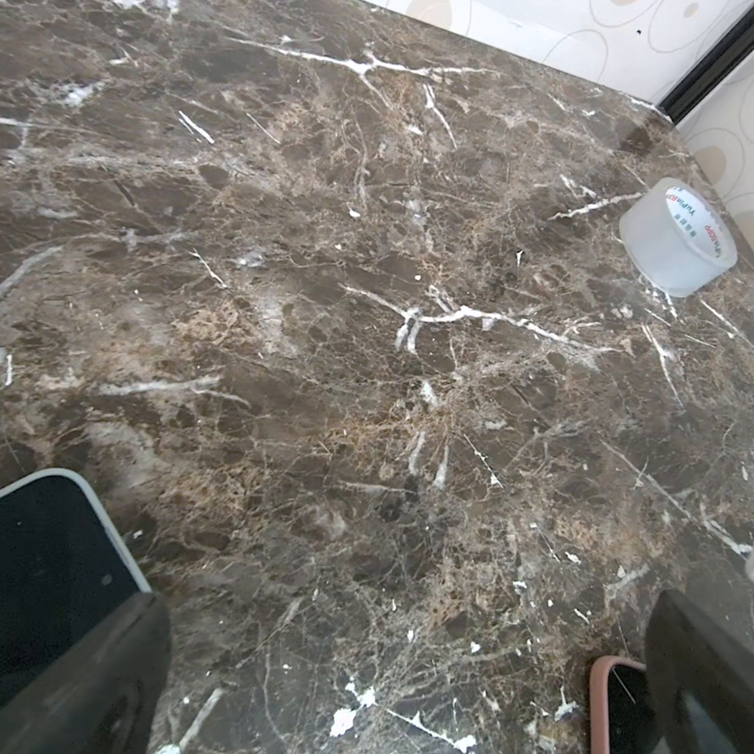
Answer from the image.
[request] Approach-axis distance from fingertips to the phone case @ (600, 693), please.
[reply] about 0.08 meters
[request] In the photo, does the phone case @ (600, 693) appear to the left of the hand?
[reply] no
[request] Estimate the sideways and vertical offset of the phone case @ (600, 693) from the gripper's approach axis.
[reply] right by 0.10 meters; down by 0.16 meters
